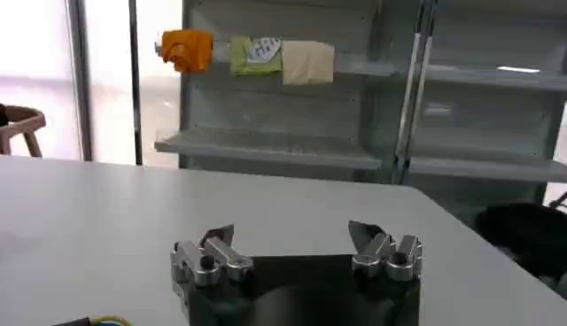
The breadth of the cloth at [186, 43] is about 18.9 cm.
The cloth at [186, 43] lies at roughly 105.9 cm from the camera.
